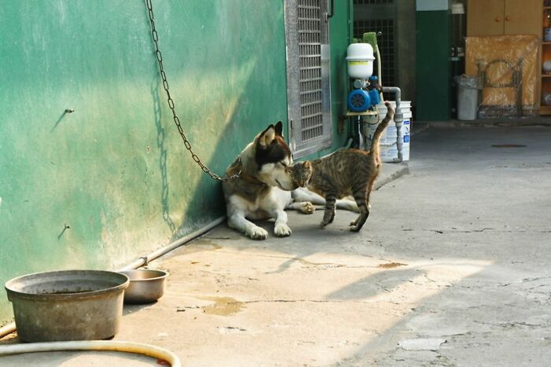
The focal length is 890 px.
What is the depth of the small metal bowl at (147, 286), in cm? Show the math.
Opposite edges: (121, 272), (167, 272)
Actual size: about 27.5 cm
Size in pixels = 167 - 121 = 46 px
Distance = focal length * actual size / size in pixels = 890 * 27.5 / 46 = 532.1 cm
